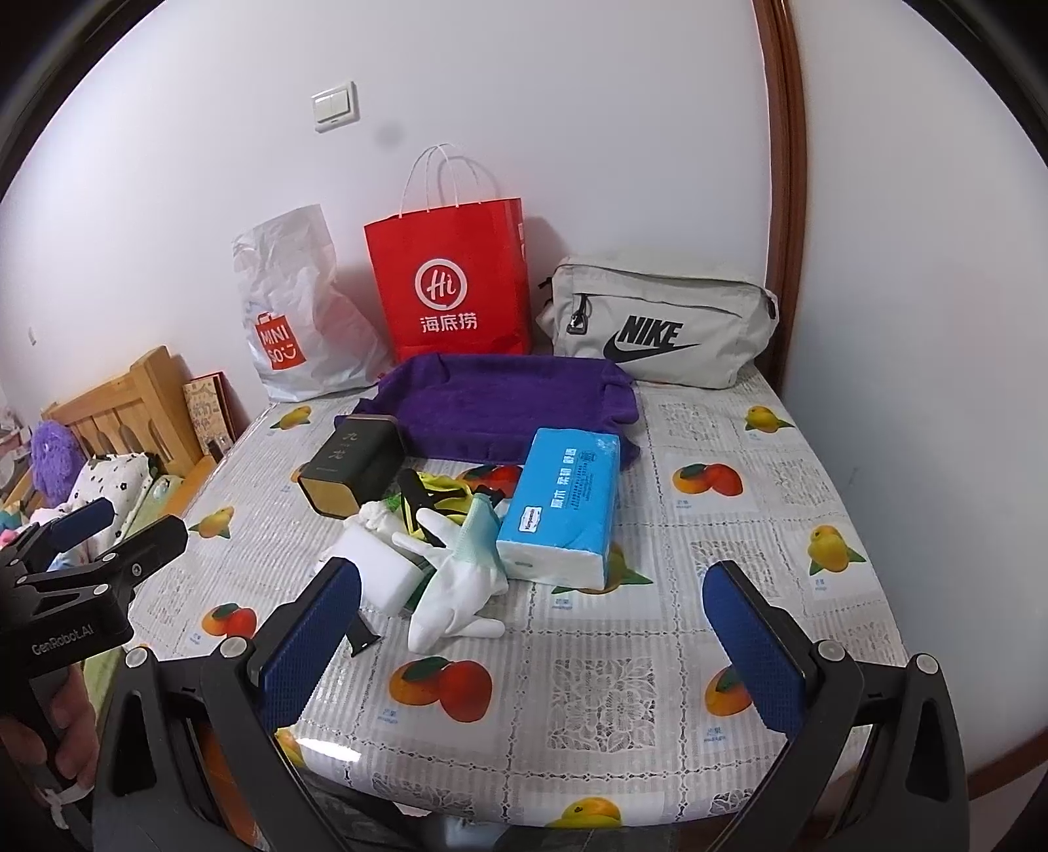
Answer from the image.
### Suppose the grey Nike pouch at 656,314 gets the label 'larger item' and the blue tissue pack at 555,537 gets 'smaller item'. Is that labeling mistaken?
no

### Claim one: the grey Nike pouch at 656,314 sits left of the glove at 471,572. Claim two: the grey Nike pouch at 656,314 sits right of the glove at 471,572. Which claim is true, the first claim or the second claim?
the second claim

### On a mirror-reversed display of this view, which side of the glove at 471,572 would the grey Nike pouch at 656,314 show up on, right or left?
left

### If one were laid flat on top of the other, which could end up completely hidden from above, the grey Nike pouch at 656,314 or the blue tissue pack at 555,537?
the blue tissue pack

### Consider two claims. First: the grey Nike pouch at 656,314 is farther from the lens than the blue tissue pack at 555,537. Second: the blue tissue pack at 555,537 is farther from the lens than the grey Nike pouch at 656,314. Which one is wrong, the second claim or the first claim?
the second claim

